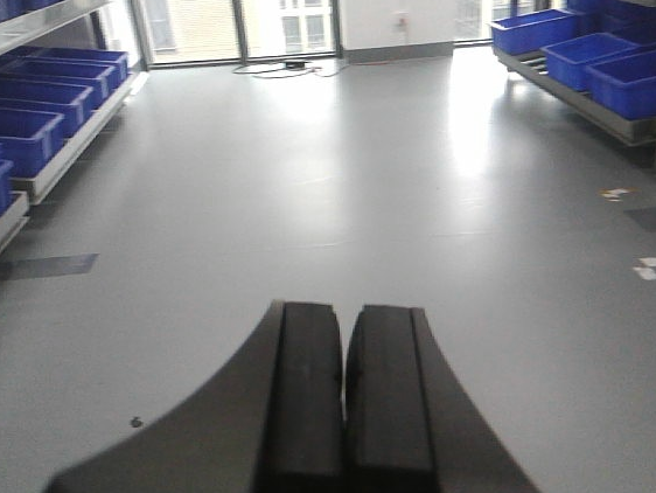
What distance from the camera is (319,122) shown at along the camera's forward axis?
318.7cm

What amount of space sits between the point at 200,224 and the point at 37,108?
2.984 ft

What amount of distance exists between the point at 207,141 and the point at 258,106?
0.646 metres

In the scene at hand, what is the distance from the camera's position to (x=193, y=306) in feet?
5.578

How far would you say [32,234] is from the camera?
2182mm

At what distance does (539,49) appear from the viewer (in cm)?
339.4

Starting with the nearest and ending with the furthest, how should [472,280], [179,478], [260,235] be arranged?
[179,478], [472,280], [260,235]

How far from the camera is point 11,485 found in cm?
119.7

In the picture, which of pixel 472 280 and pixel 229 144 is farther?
pixel 229 144

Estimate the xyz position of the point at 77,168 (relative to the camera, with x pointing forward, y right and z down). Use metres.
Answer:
(2.785, -1.195, -0.373)

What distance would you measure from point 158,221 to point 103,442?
3.439 ft

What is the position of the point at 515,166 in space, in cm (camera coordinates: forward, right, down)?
(246.0, 80.6, -34.3)

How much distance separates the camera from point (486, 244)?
1915mm

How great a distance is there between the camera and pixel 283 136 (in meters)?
3.017

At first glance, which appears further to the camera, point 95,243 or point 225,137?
point 225,137

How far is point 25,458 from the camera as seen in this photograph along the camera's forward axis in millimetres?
1254

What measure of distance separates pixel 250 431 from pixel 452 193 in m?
2.249

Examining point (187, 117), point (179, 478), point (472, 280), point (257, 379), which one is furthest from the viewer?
point (187, 117)

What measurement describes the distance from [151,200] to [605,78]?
1962 mm

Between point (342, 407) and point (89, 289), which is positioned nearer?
point (342, 407)

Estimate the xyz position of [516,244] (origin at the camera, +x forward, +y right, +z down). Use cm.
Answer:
(190.6, 62.4, -0.7)

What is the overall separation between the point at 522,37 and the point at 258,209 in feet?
6.975

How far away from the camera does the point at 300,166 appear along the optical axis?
8.586ft
